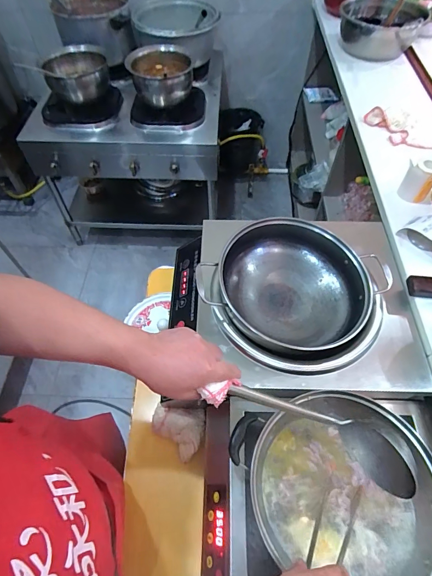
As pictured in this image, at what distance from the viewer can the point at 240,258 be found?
733 millimetres

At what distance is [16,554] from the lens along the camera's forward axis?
25.1 cm

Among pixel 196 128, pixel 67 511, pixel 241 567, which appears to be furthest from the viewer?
pixel 196 128

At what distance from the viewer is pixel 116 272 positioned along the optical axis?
1824 millimetres

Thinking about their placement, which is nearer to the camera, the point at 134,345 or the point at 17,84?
the point at 134,345

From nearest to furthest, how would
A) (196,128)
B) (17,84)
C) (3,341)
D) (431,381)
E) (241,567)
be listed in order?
(3,341), (241,567), (431,381), (196,128), (17,84)

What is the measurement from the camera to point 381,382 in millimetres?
600

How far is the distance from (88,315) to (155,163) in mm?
1067

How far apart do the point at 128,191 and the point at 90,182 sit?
0.208m

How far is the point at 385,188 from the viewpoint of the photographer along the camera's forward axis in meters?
0.901

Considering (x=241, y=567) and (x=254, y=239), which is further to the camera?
(x=254, y=239)

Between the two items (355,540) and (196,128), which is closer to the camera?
(355,540)

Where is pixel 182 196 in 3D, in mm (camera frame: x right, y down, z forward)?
(-177, -484, 1795)

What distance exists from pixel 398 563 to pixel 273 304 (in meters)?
0.454

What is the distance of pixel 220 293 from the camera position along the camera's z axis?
0.699m

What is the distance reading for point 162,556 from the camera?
622 mm

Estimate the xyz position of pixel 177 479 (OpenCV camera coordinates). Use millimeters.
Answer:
(-79, 386, 682)

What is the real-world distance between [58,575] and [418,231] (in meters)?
0.799

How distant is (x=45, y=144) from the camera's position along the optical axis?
51.83 inches

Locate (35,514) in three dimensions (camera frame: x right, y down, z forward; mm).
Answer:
(-153, 192, 286)

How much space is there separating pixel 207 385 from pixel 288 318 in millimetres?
310

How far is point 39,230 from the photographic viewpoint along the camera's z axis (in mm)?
1891

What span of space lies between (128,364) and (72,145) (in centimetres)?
116.7
